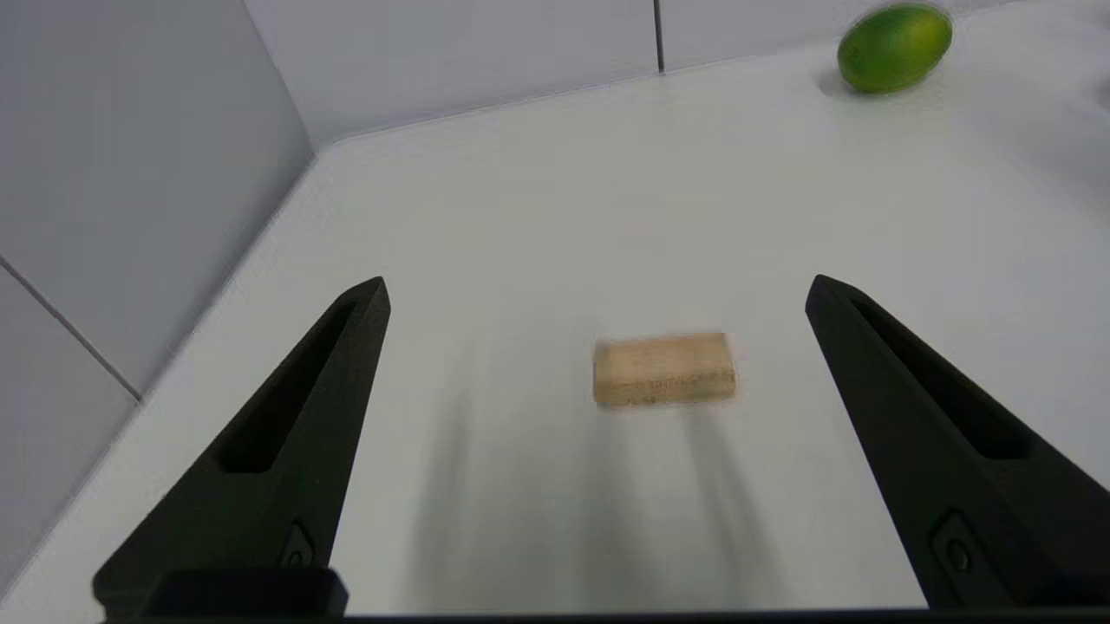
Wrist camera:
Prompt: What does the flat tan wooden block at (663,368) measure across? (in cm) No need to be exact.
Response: 3 cm.

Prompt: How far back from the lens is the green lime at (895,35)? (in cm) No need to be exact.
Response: 42 cm.

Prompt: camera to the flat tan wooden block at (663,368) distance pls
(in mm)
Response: 247 mm.

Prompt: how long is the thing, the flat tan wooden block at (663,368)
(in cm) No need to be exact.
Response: 6 cm.

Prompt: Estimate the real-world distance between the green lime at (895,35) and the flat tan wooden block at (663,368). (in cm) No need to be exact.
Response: 36 cm.

